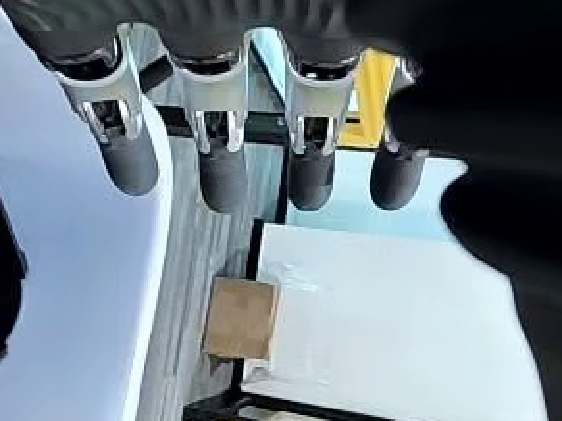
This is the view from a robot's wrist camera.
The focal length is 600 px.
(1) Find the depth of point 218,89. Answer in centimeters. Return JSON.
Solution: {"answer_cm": 14.2}
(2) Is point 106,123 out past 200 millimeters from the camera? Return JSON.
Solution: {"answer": false}
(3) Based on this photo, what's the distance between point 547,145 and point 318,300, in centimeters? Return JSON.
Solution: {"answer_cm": 122.2}
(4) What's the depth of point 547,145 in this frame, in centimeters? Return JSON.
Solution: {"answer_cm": 5.6}
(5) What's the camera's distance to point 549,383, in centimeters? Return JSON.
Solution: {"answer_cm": 6.7}
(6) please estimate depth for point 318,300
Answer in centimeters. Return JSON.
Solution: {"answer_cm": 126.1}
